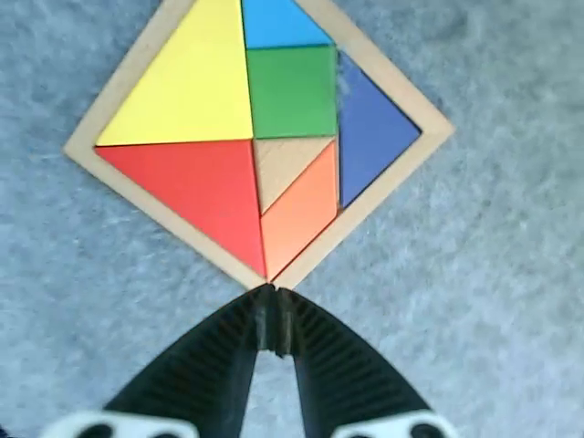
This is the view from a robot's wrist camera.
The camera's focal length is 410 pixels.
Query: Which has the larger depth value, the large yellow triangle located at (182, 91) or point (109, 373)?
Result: Point (109, 373).
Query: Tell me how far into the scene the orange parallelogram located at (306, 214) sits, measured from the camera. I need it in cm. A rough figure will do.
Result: 19 centimeters.
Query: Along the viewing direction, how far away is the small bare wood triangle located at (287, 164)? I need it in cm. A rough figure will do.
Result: 18 centimeters.
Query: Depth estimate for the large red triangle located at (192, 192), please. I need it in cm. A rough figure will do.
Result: 18 centimeters.
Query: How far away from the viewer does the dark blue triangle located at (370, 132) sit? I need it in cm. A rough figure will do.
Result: 17 centimeters.
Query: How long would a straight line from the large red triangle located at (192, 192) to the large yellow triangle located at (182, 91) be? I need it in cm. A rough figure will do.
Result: 4 centimeters.
